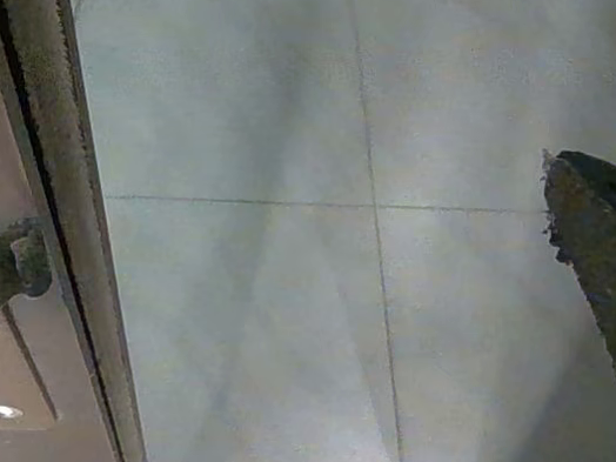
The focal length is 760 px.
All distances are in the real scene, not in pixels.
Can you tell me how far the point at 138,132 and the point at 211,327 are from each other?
39.3 cm

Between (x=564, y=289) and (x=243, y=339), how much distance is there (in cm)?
53.0

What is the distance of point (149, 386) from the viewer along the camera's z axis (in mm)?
1154

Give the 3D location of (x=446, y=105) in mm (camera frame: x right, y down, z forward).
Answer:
(251, -235, 1436)

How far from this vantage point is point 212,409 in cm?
115.4

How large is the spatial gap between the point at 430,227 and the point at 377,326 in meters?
0.204

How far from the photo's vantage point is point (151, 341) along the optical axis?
1186 mm

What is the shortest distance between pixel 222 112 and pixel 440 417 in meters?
0.645

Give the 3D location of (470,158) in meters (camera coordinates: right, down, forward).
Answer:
(0.285, -0.132, 1.390)

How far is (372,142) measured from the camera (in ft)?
4.541

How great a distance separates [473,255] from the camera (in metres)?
1.308

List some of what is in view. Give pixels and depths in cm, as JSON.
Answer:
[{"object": "pale tiled balcony floor", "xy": [278, 255], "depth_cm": 127.0}]

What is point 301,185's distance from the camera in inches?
52.41

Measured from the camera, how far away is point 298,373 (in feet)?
3.908

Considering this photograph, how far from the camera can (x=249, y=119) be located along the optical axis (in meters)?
1.378
